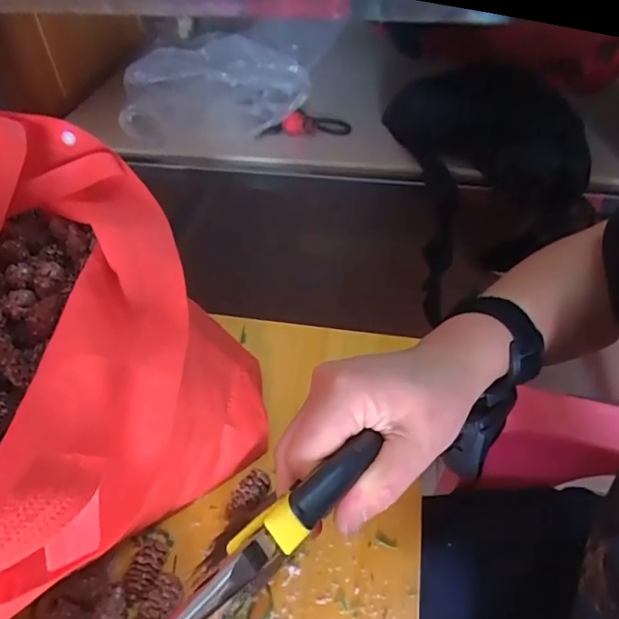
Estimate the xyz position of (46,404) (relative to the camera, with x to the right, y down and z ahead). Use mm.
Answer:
(-145, 52, 279)

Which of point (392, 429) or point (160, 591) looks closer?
point (392, 429)

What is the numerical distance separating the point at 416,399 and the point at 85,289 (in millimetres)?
242

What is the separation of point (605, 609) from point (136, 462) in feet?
0.770

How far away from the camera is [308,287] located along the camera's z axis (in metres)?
0.912

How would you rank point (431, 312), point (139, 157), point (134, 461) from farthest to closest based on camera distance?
1. point (431, 312)
2. point (139, 157)
3. point (134, 461)

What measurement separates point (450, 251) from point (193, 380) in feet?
1.421

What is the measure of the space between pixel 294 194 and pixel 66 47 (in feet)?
1.596

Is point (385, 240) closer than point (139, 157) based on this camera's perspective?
No

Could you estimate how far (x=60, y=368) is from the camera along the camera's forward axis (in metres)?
0.291

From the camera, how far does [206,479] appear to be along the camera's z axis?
0.373 meters

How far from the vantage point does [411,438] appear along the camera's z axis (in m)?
0.224

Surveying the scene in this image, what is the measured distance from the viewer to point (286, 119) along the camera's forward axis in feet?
2.198

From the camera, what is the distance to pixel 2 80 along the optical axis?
25.61 inches

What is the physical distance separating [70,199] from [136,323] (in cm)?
17.0

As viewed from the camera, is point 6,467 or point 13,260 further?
point 13,260

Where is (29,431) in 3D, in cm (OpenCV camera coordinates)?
(-14.9, 6.4, 26.8)

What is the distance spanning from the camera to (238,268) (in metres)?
0.877

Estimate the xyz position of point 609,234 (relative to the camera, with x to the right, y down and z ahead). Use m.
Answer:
(0.203, -0.051, 0.342)

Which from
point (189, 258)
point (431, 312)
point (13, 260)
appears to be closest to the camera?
point (13, 260)

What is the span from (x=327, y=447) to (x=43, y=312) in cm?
30.1

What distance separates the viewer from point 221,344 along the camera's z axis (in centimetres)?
40.6

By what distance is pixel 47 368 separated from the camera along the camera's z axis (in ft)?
0.952
